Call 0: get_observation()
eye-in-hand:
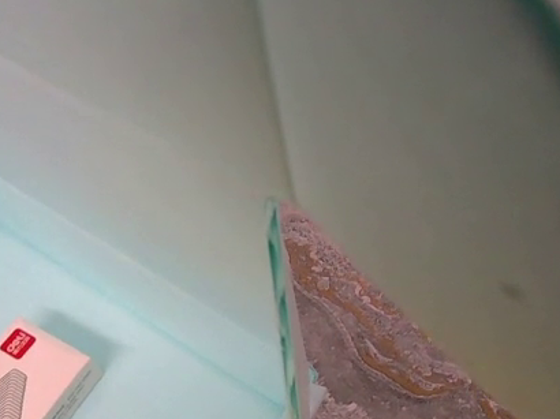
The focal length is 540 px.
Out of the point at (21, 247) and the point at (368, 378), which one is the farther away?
The farther one is the point at (21, 247).
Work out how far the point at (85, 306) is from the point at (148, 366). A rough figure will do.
They're about 0.04 m apart.
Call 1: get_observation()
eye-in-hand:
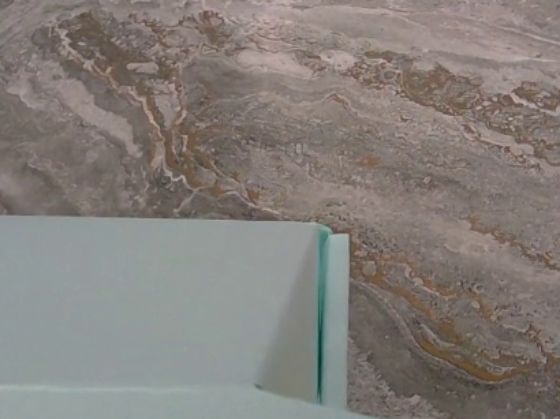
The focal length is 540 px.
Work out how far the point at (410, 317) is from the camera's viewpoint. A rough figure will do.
The depth is 0.18 m.
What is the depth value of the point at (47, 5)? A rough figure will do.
It's roughly 0.30 m from the lens.
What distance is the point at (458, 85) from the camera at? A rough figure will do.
0.24 m or so.
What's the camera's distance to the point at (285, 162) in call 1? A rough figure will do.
I'd estimate 0.22 m.
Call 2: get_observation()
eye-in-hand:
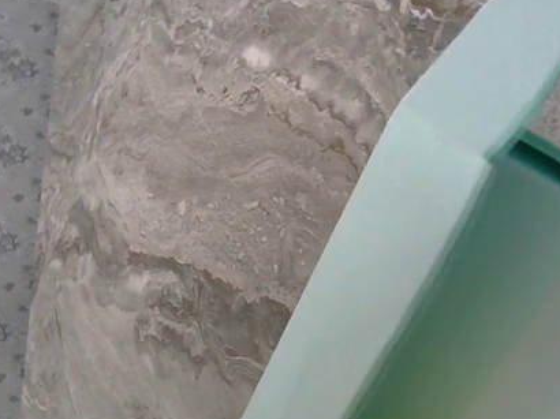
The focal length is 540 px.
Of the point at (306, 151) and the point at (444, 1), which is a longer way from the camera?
The more distant is the point at (306, 151).
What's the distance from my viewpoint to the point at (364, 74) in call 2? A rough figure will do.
Estimated at 0.25 m.
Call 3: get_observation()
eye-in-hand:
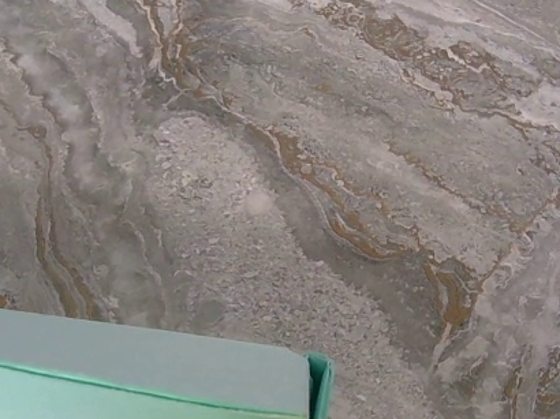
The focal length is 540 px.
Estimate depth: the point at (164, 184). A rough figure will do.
0.25 m.
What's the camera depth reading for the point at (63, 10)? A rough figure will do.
0.30 m, roughly.
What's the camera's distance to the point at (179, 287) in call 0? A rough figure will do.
Around 0.14 m.
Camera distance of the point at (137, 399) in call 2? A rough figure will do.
Approximately 0.39 m.
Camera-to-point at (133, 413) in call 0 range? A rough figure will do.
Maybe 0.17 m.
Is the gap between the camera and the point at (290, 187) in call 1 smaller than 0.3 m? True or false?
True.
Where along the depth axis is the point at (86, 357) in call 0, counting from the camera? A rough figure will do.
Depth: 0.17 m.
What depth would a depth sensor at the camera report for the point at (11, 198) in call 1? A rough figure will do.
Close to 0.22 m.
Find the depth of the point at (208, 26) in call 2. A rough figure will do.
Maybe 0.38 m.
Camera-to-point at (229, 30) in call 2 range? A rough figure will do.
Maybe 0.36 m.
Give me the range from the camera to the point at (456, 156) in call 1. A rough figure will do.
Roughly 0.22 m.
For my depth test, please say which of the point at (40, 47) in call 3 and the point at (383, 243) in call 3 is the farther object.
That's the point at (40, 47) in call 3.
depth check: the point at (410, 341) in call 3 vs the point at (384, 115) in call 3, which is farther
That's the point at (384, 115) in call 3.
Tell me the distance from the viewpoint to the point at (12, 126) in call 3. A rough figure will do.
0.26 m, roughly.
